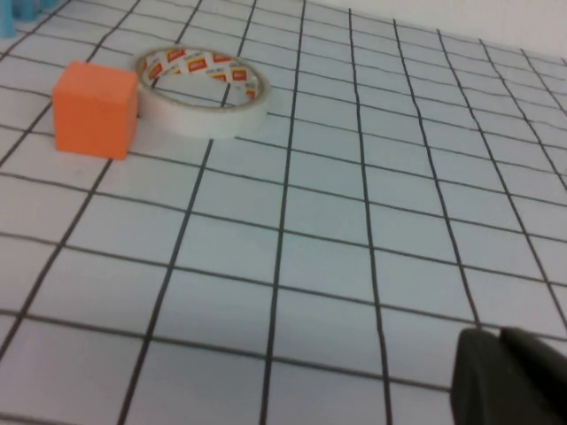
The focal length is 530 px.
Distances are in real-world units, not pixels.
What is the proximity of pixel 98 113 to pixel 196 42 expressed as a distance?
163mm

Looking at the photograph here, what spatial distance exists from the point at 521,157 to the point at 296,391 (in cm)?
26.4

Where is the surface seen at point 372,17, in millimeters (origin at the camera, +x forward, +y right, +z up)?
(527, 94, 197)

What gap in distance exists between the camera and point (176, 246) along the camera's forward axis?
241mm

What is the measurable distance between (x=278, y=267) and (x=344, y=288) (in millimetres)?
31

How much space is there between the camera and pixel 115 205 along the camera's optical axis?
0.252m

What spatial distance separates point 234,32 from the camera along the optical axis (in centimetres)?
43.0

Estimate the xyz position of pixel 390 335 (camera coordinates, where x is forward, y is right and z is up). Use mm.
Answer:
(230, 49, -50)

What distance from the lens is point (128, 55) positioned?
14.24 inches

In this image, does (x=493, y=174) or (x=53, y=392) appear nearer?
(x=53, y=392)

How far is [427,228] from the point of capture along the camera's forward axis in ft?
0.960

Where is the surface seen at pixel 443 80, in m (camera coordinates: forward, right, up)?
(0.450, 0.139, 0.116)

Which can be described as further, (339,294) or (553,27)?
(553,27)

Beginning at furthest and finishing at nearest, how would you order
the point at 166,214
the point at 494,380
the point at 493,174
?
the point at 493,174 → the point at 166,214 → the point at 494,380

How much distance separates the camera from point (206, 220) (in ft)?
0.846

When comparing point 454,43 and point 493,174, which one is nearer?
point 493,174

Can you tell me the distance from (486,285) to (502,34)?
377 millimetres

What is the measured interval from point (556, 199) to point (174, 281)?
255 millimetres

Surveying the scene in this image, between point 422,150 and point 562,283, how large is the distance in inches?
4.69

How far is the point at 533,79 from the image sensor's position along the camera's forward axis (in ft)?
1.628

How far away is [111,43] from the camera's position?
36.8 cm

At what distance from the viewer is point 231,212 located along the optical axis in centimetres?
26.7

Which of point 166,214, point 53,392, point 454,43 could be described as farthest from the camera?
point 454,43
